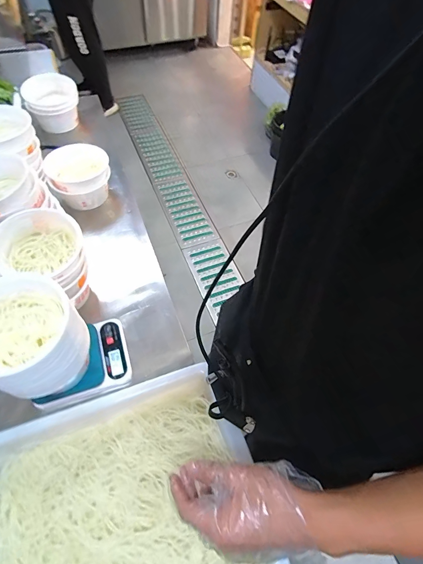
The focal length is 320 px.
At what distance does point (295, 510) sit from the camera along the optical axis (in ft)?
0.996

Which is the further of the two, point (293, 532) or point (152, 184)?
point (152, 184)

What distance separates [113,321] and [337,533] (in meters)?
0.566

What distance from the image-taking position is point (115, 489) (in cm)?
51.7

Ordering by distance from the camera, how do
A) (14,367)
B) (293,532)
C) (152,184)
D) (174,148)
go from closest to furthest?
(293,532) < (14,367) < (152,184) < (174,148)

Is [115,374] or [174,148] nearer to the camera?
[115,374]

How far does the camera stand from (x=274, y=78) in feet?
7.923

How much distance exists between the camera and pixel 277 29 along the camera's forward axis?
231.2 cm

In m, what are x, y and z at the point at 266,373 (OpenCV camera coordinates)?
(0.079, 0.131, 0.462)

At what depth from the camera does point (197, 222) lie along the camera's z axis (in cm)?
194.2

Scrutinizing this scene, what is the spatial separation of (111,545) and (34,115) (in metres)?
1.186

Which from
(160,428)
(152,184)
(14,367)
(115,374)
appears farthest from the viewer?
(152,184)

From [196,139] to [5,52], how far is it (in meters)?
1.262

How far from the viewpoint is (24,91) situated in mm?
1006

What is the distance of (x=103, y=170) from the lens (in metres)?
0.850

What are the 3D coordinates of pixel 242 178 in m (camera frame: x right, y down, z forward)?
(0.211, -0.705, 2.151)

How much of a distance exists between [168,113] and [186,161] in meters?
0.543

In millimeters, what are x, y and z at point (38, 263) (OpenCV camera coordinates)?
(-350, -39, 638)

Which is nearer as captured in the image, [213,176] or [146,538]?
[146,538]

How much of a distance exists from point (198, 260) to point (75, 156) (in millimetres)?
995

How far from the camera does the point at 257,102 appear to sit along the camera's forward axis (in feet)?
7.893

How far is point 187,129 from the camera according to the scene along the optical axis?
2375mm

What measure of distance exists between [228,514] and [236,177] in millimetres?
2075
